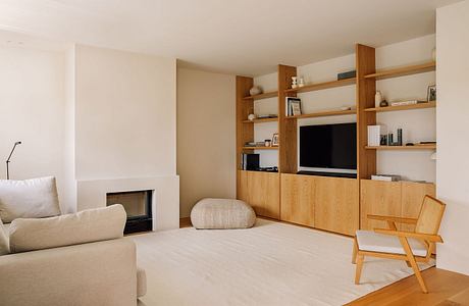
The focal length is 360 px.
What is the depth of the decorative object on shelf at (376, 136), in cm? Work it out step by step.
Endpoints: (376, 124), (376, 146)
Real span ≈ 28.2 cm
Span in the image = 146 - 124 = 22 px
Depth = focal length × real span / span in the image = 360 × 28.2 / 22 = 461.5 cm
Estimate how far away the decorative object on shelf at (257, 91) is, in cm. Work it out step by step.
Endpoints: (249, 90), (263, 90)
Real span ≈ 25.1 cm
Span in the image = 263 - 249 = 14 px
Depth = focal length × real span / span in the image = 360 × 25.1 / 14 = 645.4 cm
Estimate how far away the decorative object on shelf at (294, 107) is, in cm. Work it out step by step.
Endpoints: (293, 97), (293, 116)
Real span ≈ 31.4 cm
Span in the image = 116 - 97 = 19 px
Depth = focal length × real span / span in the image = 360 × 31.4 / 19 = 594.9 cm
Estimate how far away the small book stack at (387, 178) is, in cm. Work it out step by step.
Endpoints: (371, 177), (400, 178)
Real span ≈ 37.5 cm
Span in the image = √((400 - 371)² + (178 - 177)²) = 29 px
Depth = focal length × real span / span in the image = 360 × 37.5 / 29 = 465.5 cm
